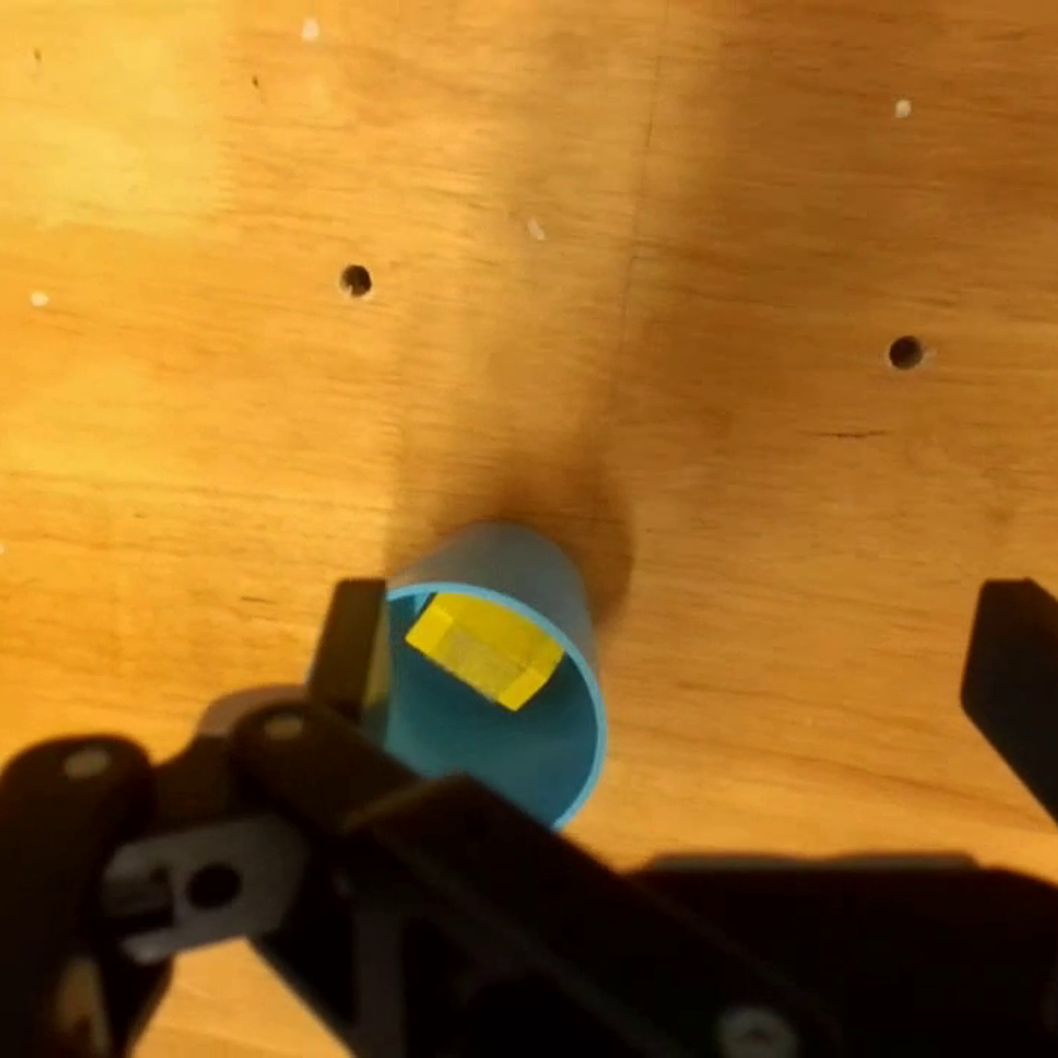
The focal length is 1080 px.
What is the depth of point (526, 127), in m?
0.308
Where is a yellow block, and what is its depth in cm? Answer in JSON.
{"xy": [481, 641], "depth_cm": 30.2}
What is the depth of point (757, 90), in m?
0.294
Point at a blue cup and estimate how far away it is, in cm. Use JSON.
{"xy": [532, 747], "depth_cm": 30.9}
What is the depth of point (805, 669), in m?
0.339
